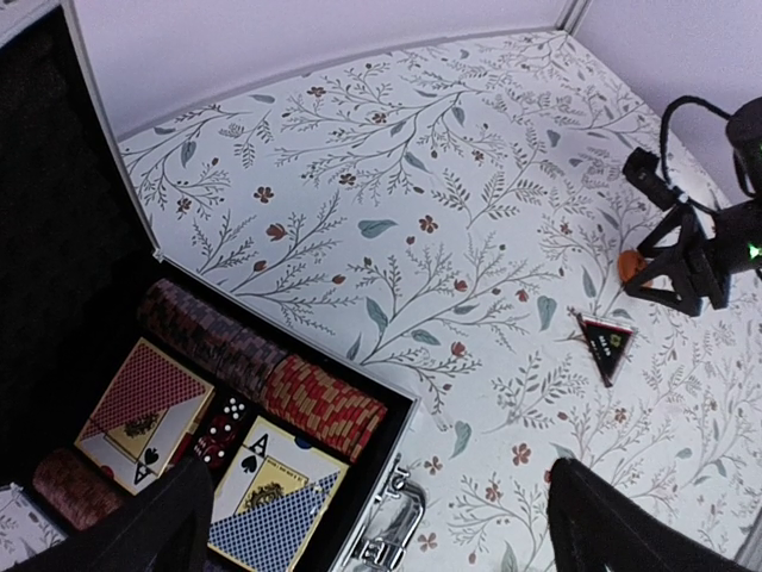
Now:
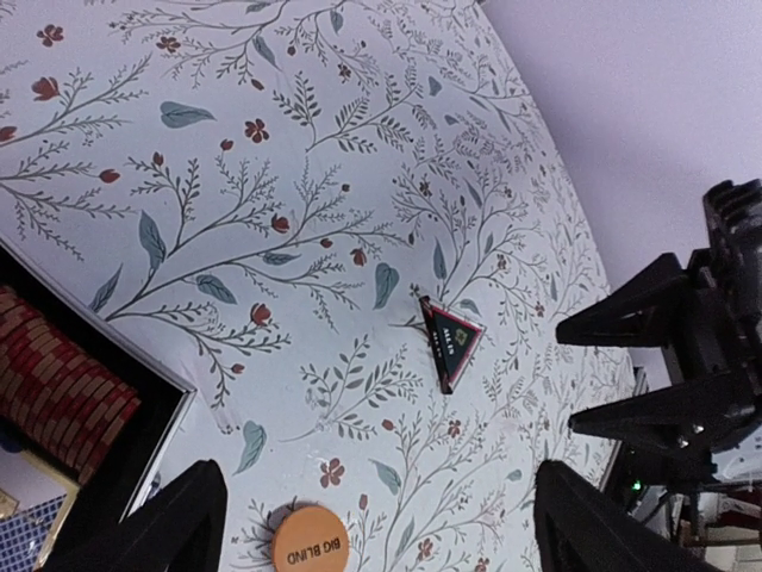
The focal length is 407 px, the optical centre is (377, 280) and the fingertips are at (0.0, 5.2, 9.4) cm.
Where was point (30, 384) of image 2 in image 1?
[321, 404]
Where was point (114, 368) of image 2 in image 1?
[368, 392]
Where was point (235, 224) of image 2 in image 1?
[430, 293]
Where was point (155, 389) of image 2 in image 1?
[395, 401]
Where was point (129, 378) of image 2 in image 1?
[378, 397]
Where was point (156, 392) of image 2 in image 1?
[396, 403]
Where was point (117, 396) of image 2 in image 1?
[373, 405]
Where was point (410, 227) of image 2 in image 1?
[558, 263]
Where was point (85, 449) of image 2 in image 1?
[355, 437]
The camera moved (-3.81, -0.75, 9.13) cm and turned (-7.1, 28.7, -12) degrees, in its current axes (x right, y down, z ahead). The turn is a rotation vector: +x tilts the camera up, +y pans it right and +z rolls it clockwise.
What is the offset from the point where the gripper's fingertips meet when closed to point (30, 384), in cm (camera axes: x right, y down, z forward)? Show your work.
Match in image 1: (321, 404)
Lens distortion: too large to triangulate
Depth ≈ 9.3 cm
Right of the camera ≈ -11.0 cm
Down from the camera ≈ 3.3 cm
Offset = (right, down, depth) − fingertips = (-11.0, 3.3, 9.3) − (0.0, 5.2, 9.4) = (-11.0, -1.9, -0.1) cm
Is that point where the fingertips would close? no
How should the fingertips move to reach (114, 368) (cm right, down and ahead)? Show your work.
Match in image 1: (368, 392)
Lens distortion: too large to triangulate
Depth ≈ 12.6 cm
Right of the camera ≈ -9.7 cm
Down from the camera ≈ 3.2 cm
Offset = (right, down, depth) − fingertips = (-9.7, 3.2, 12.6) − (0.0, 5.2, 9.4) = (-9.7, -2.0, 3.2) cm
Is that point where the fingertips would close? no
